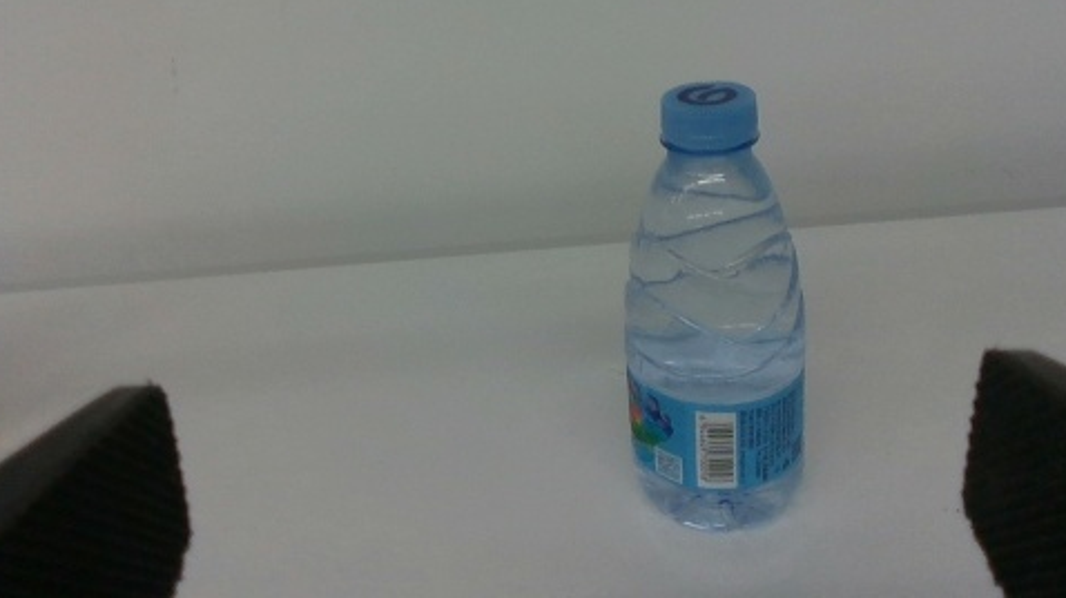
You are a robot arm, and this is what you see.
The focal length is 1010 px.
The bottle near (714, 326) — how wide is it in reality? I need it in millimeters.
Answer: Around 58 mm.
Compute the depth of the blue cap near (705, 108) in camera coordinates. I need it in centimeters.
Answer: Around 31.2 cm.
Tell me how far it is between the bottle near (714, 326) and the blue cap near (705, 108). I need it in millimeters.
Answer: Around 73 mm.
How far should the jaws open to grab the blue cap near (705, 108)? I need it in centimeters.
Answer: Around 3.0 cm.
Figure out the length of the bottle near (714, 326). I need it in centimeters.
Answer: Around 16.2 cm.
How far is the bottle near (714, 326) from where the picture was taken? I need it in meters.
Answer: Around 0.332 m.
